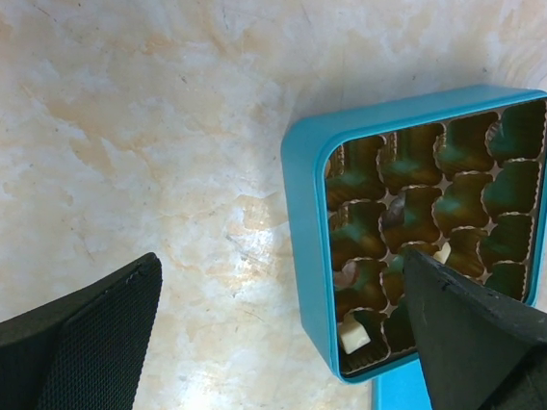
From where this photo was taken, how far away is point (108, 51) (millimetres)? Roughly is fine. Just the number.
229
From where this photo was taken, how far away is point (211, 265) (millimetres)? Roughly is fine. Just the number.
293
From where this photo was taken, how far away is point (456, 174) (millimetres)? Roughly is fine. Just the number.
288
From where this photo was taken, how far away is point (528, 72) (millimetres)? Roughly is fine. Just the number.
327
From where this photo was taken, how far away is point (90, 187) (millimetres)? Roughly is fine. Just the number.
249
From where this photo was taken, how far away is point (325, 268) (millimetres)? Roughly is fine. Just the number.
255
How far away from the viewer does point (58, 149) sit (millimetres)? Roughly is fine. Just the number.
237
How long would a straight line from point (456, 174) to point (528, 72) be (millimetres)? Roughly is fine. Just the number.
121
